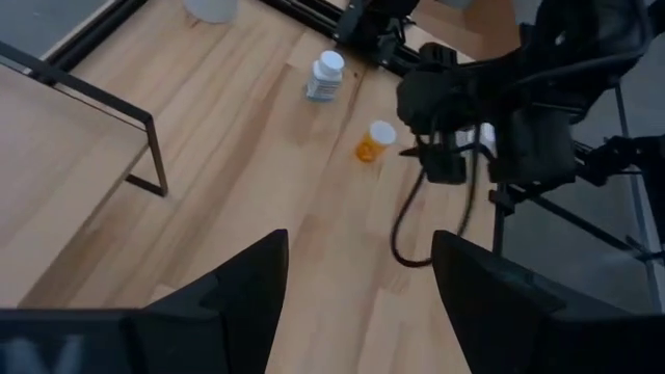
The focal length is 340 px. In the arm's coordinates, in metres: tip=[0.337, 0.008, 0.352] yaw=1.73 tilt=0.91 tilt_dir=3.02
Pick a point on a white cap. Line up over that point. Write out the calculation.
White cap: pixel (381, 131)
Where the gripper would land: (243, 344)
Gap right in the image ~ 0.164 m
Gap up in the image ~ 0.306 m
Image right, in the arm's axes = (cos(yaw), sin(yaw)) = (cos(1.73), sin(1.73)) = (-0.159, 0.987)
Image up, in the arm's axes = (-sin(yaw), cos(yaw)) = (-0.987, -0.159)
Move = gap right * image right + gap up * image up = 0.164 * (-0.159, 0.987) + 0.306 * (-0.987, -0.159) = (-0.328, 0.113) m
Target = tip + move = (0.337, 0.008) + (-0.328, 0.113) = (0.009, 0.121) m
Length of the move = sqrt((-0.328)**2 + 0.113**2) = 0.347 m
Lined up before moving (within 0.02 m)? 0.347 >= 0.02, so no
